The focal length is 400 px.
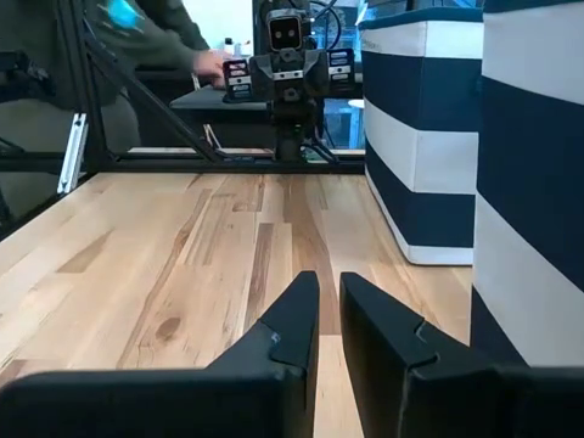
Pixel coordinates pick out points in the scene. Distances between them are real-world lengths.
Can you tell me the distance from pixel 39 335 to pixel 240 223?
0.277 metres

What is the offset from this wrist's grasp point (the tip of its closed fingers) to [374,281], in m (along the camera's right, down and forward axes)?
(0.076, 0.048, 0.312)

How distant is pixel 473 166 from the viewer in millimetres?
384

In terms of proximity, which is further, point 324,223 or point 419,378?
point 324,223

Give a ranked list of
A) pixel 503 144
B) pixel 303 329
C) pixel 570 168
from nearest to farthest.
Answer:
pixel 303 329
pixel 570 168
pixel 503 144

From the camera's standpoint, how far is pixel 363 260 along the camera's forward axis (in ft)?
1.514

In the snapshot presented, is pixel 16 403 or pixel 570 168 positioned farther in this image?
pixel 570 168

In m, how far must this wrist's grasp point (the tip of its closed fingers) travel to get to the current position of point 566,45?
0.121

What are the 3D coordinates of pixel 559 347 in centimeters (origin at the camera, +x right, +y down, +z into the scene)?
(11.6, 5.6, 16.8)

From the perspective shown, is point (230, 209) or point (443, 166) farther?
point (230, 209)

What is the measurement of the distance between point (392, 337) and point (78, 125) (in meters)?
0.766

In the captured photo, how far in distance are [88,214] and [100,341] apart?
296 mm

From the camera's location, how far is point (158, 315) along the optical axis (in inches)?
14.34

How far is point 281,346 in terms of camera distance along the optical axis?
0.211ft

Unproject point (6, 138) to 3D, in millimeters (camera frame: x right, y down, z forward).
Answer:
(-566, -160, 783)

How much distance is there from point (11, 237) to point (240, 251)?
294 millimetres

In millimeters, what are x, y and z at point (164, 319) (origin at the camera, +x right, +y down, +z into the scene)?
(-115, 91, 359)

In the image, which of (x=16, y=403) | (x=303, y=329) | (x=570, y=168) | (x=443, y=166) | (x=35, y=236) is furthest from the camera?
(x=35, y=236)

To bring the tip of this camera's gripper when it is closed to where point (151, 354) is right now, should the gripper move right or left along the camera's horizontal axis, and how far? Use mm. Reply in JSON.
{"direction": "left", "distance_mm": 126}

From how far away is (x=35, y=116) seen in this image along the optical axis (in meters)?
0.783

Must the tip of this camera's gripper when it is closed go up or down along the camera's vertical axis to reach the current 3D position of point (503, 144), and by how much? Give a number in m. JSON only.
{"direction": "up", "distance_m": 0.057}

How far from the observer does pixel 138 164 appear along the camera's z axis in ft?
2.485

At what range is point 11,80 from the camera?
0.740m

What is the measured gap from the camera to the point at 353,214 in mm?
587

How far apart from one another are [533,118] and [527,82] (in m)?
0.016

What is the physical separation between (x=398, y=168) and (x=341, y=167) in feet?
1.089

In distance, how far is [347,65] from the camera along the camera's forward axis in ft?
1.802
